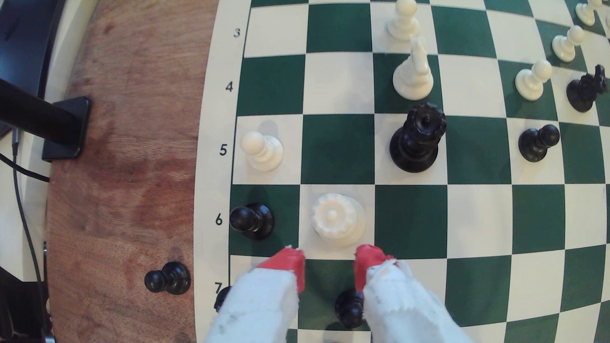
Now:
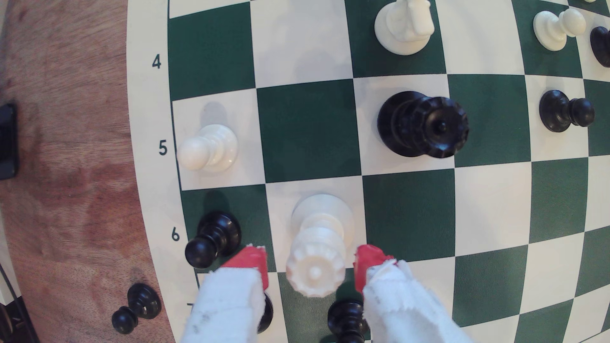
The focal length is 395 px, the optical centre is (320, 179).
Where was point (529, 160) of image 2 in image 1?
[510, 183]
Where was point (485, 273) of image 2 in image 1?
[473, 277]
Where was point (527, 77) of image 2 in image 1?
[508, 119]
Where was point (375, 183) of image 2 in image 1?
[384, 191]
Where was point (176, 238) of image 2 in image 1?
[219, 223]
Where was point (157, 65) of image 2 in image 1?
[230, 89]
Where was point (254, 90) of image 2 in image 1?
[301, 115]
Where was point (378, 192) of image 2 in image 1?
[386, 199]
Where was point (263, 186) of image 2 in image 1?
[298, 186]
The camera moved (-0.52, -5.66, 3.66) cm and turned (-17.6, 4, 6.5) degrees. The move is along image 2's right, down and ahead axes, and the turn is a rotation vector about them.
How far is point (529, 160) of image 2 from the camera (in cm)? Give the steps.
In image 1: (510, 183)
Lens distortion: too large to triangulate
Depth ≈ 14.4 cm
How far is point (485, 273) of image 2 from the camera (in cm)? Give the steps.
In image 1: (473, 277)
Lens distortion: too large to triangulate
Depth ≈ 15.2 cm
